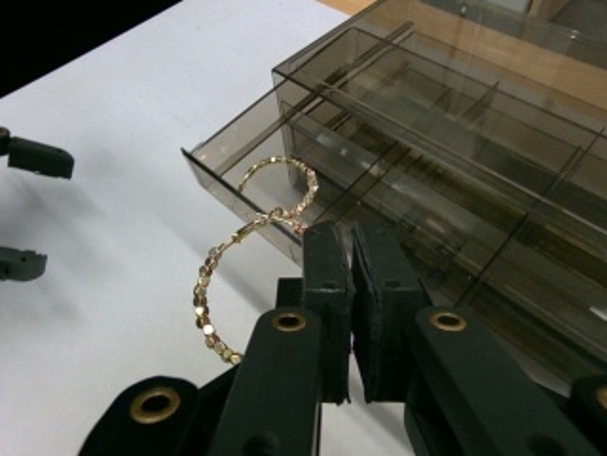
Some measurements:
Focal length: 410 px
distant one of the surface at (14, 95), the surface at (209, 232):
the surface at (14, 95)
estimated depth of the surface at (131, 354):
25.6 cm
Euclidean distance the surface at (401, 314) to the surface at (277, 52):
39.1 cm
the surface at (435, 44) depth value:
29.5 cm
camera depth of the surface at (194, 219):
30.8 cm
